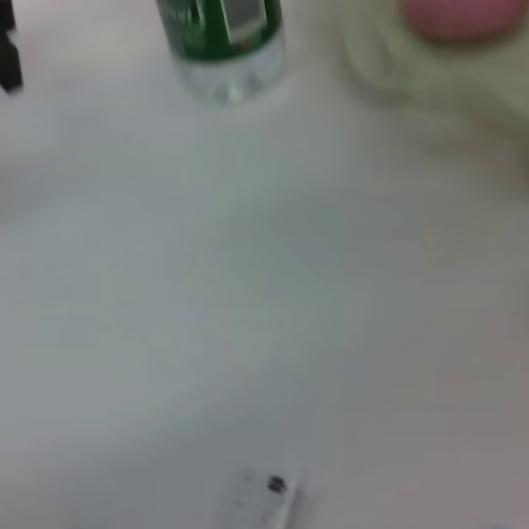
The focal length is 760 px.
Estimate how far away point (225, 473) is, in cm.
28.7
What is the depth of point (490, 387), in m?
0.284
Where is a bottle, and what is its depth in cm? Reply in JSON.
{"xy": [226, 43], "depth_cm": 35.6}
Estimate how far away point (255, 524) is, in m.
0.266
